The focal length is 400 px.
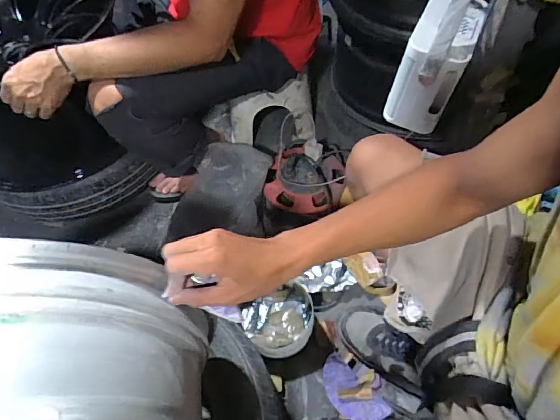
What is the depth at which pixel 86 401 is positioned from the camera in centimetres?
35.7

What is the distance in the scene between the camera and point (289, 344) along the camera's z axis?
30.48 inches

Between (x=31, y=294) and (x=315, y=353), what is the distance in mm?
553

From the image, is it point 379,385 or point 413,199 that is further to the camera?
point 379,385

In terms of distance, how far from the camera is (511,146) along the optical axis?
0.363 meters

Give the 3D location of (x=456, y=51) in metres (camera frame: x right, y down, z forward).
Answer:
(0.271, -0.244, 0.621)

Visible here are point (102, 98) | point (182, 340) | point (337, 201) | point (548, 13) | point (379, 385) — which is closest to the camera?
point (182, 340)

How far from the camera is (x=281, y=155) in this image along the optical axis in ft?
3.344

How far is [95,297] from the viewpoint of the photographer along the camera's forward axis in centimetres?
40.3

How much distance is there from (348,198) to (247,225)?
0.237 meters

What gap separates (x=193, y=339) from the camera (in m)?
0.503

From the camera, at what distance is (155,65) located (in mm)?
674

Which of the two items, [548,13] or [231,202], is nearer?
[548,13]

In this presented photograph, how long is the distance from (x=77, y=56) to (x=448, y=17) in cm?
57.7

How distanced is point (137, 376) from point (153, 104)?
478 mm

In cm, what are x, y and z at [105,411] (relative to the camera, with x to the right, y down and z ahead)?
(-15.6, 18.0, 36.1)

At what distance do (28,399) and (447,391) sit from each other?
453mm

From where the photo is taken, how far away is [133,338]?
0.416m

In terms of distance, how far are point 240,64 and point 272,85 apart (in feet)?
0.428

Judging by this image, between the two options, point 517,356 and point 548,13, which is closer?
point 517,356

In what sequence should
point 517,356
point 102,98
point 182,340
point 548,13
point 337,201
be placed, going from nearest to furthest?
point 517,356, point 182,340, point 548,13, point 102,98, point 337,201

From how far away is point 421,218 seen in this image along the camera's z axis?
441mm

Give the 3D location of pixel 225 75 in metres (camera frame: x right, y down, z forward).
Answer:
(-0.111, -0.275, 0.824)
